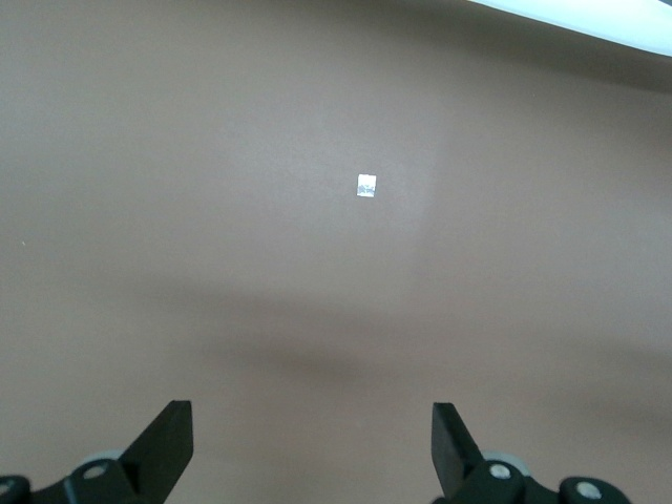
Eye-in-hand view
(1) Is the small white tag at (364, 181) left or right of the gripper, and by how much?
Solution: Measured left/right from the fingertips, the small white tag at (364, 181) sits 4.5 centimeters to the right.
(2) Tell me whether the jaws would still fall short of the small white tag at (364, 181) once pushed 18 centimeters along their axis. (yes/no)
Solution: yes
